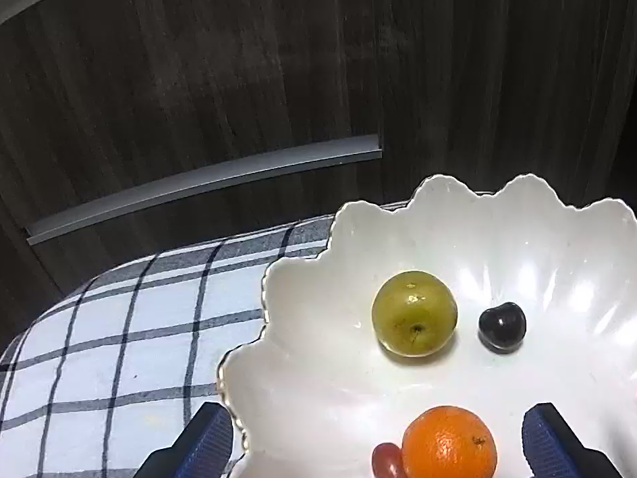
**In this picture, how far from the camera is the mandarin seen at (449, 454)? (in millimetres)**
Looks like 168 mm.

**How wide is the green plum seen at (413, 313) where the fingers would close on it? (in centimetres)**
My estimate is 4.8 cm.

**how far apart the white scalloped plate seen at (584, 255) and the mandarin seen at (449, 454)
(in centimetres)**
16.5 cm or so.

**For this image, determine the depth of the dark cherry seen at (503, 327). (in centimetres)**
It's about 23.3 cm away.

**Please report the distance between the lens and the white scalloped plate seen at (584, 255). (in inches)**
Maybe 9.8 in.

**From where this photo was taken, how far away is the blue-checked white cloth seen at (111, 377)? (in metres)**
About 0.247 m.

